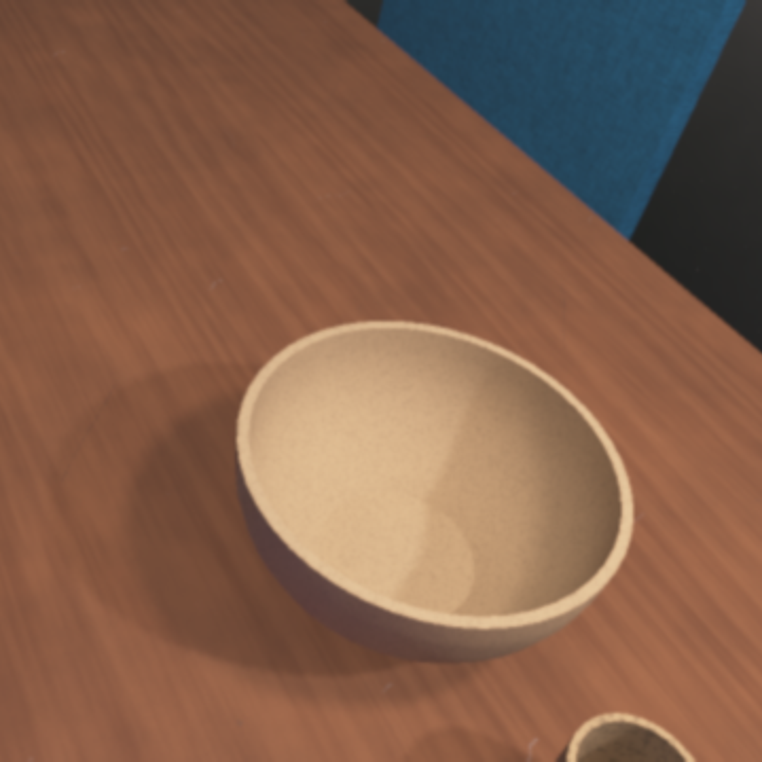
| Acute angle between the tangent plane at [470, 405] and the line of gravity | 23° |
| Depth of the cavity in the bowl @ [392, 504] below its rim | 6 centimetres |
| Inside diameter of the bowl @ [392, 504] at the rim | 13 centimetres |
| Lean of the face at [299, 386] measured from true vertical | 13° |
